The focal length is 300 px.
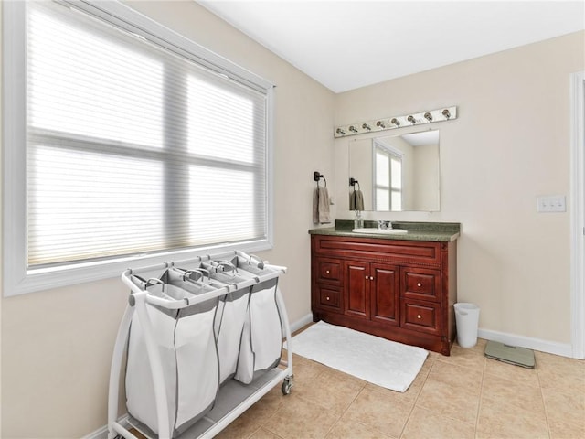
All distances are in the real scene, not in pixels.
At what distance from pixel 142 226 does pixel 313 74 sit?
2.28 meters

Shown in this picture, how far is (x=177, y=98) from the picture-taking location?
1.91 m

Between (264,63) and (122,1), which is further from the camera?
(264,63)

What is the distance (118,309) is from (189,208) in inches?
28.4

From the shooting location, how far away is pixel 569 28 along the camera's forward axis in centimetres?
229

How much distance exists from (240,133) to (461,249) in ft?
7.36

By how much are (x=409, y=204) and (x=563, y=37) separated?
1.73 meters

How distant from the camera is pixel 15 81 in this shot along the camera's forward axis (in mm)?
1248

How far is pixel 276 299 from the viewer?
6.05 ft

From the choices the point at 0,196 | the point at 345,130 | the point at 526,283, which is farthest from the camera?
the point at 345,130

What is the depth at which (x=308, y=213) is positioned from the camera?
3100 millimetres

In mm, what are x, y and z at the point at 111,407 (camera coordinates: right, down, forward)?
(-869, 899, 1443)

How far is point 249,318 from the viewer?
5.49 feet

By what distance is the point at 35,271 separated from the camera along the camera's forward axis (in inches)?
52.1

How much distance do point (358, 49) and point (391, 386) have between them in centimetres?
262

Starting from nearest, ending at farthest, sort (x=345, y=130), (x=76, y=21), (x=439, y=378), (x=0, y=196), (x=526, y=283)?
(x=0, y=196) → (x=76, y=21) → (x=439, y=378) → (x=526, y=283) → (x=345, y=130)

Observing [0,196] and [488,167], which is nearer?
[0,196]

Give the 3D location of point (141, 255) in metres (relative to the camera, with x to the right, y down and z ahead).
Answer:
(-0.86, 0.21, 1.72)

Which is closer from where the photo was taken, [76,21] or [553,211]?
[76,21]

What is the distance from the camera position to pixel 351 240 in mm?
2824

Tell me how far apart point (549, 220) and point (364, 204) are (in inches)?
62.0

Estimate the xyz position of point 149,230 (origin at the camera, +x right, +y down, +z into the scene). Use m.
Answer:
(-0.84, 0.06, 1.77)

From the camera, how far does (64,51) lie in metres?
1.42
